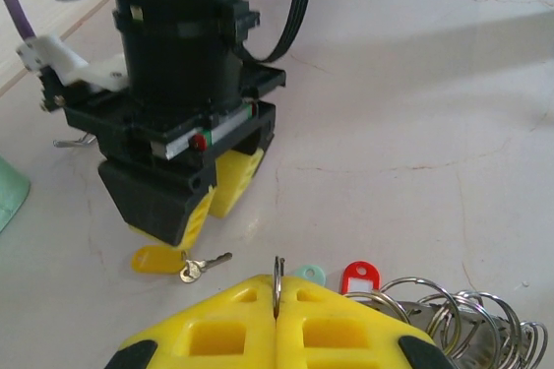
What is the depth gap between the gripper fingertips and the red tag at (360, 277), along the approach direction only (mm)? Around 112 millimeters
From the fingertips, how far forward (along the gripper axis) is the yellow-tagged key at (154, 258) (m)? Around 0.156 meters
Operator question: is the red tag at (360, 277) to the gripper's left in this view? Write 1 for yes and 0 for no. 0
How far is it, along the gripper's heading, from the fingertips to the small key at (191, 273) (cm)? Around 14.0 centimeters
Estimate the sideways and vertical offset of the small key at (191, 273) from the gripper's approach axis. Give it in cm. Left by 6.0 centimeters, down by 12.2 centimeters
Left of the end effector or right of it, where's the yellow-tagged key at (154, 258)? Left
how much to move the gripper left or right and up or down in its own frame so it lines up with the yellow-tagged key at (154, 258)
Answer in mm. Left by 90 millimeters, down by 123 millimeters
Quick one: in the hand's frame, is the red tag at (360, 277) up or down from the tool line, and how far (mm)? Down by 99 millimeters
